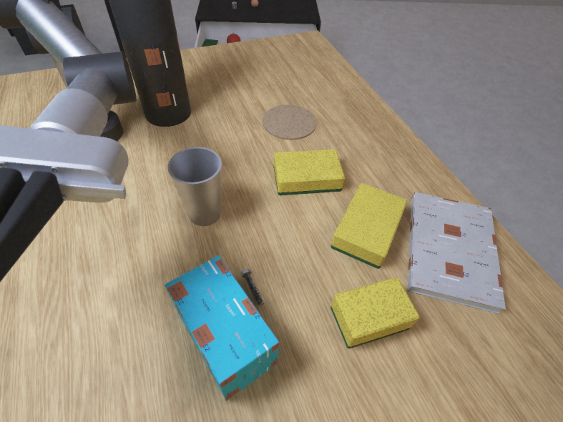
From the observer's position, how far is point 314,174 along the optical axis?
556 millimetres

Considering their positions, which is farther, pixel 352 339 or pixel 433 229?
pixel 433 229

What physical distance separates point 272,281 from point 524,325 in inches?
12.82

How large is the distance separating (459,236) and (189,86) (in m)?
0.592

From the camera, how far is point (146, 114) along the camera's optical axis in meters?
0.659

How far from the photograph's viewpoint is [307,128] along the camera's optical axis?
67.2 centimetres

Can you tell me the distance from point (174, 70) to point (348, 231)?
0.396 m

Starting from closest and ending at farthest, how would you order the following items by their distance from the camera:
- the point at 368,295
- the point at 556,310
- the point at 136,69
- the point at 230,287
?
the point at 230,287 < the point at 368,295 < the point at 556,310 < the point at 136,69

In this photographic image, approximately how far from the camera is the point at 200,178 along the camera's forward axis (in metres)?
0.517

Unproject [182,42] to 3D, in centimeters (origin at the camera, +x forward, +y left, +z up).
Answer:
(258.6, 72.6, 123.0)

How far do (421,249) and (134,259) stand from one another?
1.305ft

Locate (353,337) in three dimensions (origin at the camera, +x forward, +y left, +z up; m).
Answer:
(0.393, -0.080, -0.141)

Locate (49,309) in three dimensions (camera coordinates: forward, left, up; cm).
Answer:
(43.7, 28.7, -12.2)

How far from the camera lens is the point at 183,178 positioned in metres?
0.498

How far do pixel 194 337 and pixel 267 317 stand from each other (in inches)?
4.60

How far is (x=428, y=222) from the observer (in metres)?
0.526

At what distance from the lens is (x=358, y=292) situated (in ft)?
1.396

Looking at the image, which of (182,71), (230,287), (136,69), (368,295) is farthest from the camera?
(182,71)

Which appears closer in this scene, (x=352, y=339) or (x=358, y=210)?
(x=352, y=339)

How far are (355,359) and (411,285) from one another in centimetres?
12.3

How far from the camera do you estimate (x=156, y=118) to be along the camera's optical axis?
65.1 cm

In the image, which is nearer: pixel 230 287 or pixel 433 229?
pixel 230 287

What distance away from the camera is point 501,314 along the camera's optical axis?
456 millimetres
